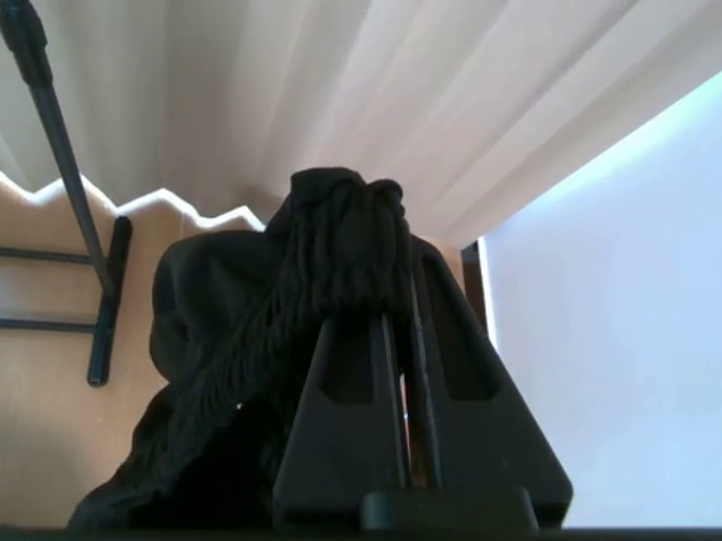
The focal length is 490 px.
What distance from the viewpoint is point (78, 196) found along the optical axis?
27.99 inches

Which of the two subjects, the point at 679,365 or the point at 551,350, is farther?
the point at 551,350

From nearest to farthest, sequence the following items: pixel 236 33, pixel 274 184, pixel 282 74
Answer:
pixel 236 33 → pixel 282 74 → pixel 274 184

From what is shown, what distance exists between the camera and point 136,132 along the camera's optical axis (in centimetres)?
99.9

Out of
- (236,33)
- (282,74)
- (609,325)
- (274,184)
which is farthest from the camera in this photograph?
(274,184)

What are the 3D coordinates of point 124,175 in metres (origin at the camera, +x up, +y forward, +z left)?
(0.220, 1.115, 0.543)

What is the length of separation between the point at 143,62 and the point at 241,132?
22.1 centimetres

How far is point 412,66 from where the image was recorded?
83.6cm

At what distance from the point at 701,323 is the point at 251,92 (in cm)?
89.1

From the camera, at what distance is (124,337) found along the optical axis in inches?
44.98

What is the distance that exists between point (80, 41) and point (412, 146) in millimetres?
638

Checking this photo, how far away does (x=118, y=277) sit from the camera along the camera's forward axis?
1.154m

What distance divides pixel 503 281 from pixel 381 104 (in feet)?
2.192

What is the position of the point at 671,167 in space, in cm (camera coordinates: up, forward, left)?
(19.5, 92.7, -58.9)

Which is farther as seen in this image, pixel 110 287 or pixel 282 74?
pixel 110 287

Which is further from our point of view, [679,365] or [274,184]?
[274,184]

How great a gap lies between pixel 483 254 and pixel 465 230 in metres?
0.098

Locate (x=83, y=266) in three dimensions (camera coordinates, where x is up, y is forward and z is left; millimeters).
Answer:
(9, 1162, 665)

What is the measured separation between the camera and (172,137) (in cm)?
104.9

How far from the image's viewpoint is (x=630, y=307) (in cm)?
98.1

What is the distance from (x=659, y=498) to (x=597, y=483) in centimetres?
13.6

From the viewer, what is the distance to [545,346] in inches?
46.91

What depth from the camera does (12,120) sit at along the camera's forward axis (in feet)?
3.100
